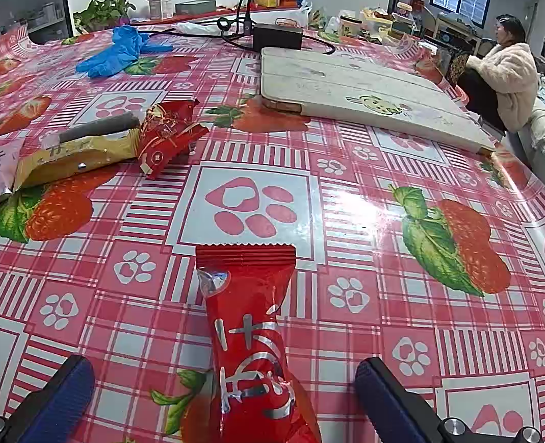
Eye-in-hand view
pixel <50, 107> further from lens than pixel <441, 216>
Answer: yes
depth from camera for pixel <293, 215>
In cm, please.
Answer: 16.6
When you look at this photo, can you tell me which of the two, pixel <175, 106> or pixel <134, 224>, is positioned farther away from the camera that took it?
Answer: pixel <175, 106>
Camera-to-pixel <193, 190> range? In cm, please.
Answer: 17.0
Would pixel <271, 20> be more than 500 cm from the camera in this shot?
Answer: no
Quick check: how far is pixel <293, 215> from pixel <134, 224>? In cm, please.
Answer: 8.2
